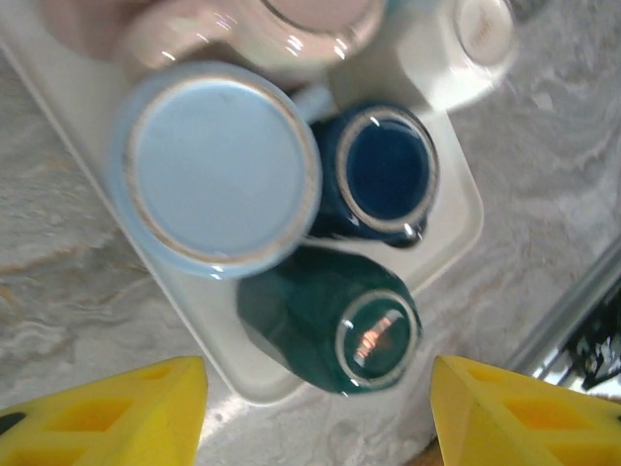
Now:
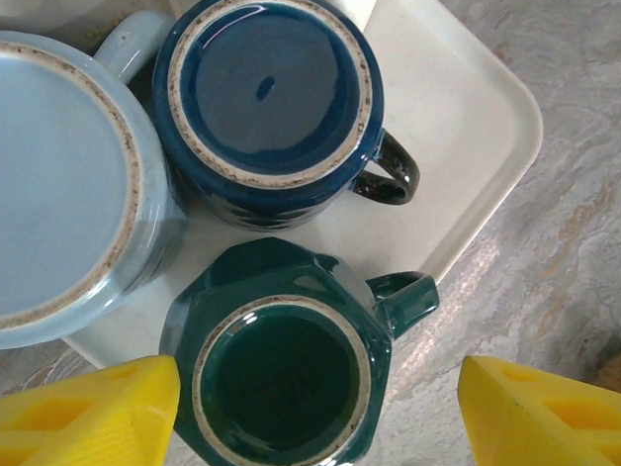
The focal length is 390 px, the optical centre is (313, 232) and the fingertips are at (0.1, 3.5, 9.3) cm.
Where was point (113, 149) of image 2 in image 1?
[299, 173]
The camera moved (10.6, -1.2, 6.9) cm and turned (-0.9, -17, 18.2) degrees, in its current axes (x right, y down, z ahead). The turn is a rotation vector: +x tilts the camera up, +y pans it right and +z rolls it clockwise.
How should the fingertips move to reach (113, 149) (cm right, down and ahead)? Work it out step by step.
Match in image 1: (299, 173)
Lens distortion: small
Without the rotation = (299, 173) rotated by (0.9, 17, -18.2) degrees = (395, 154)
Parallax in x = 395 − 113 = 282 px
Pixels from centre = 395 − 313 = 82 px
Depth = (focal length × move right − pixels from centre × move ahead) ÷ parallax = (390 × 10.6 − 82 × 6.9) ÷ 282 = (4134 − 565.8) ÷ 282 = 3568.2 ÷ 282 = 12.7 cm
Right of the camera = (x − centre x) × depth ÷ focal length = (113 − 313) × 12.7 ÷ 390 = -6.5 cm
Down from the camera = (y − centre y) × depth ÷ focal length = (149 − 232) × 12.7 ÷ 390 = -2.7 cm
From the fingertips = (right, down, depth) − fingertips = (-6.5, -2.7, 12.7) − (0.1, 3.5, 9.3) = (-6.6, -6.2, 3.4) cm
Between the fingers? no
